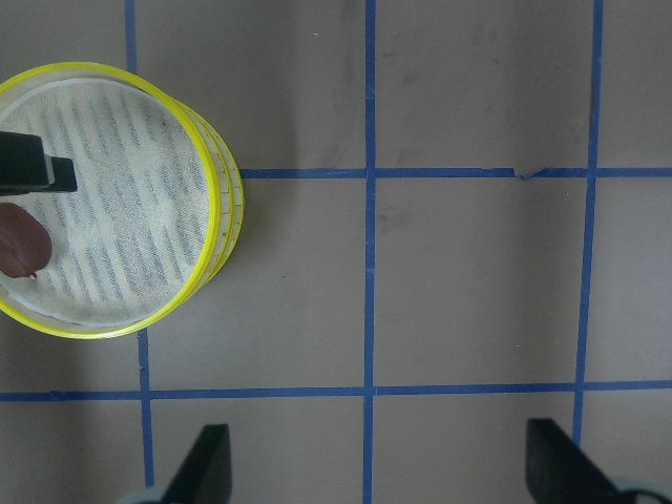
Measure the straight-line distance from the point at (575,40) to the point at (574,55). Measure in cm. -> 1.5
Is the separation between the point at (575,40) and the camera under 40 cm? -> no
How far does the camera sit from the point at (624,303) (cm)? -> 53.6
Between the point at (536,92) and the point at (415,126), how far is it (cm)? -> 13.0
